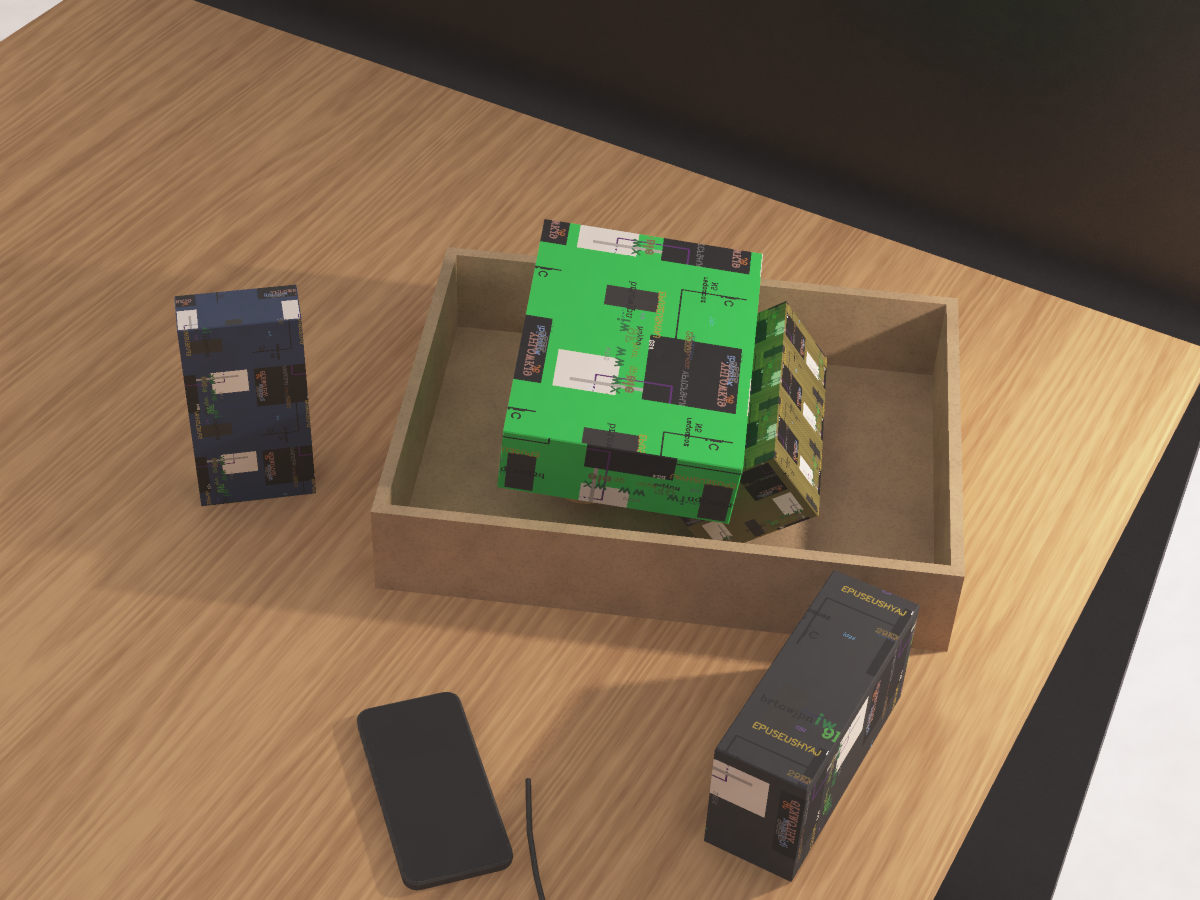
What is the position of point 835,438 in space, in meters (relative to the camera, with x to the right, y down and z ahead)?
(0.180, -0.009, 1.528)

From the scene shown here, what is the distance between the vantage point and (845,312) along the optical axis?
61.22 inches

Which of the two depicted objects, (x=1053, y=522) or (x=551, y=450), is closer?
(x=551, y=450)

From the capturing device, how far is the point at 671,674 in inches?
53.21

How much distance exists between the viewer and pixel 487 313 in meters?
1.598

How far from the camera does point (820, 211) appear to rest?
70.51 inches

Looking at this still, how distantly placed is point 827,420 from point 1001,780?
73.5cm

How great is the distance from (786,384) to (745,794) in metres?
0.343

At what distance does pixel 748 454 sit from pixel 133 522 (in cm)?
44.6

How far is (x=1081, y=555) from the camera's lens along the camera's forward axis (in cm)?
144.9

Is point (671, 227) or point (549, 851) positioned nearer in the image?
point (549, 851)

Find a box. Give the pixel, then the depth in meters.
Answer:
(809,725), 1.204 meters

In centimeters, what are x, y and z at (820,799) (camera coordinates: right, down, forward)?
(13.4, 21.3, 121.7)

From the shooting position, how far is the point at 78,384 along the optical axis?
1547 mm

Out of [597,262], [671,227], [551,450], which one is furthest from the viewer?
[671,227]

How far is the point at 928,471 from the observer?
150.5cm

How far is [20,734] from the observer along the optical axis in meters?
1.294

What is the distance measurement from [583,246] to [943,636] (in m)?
0.381
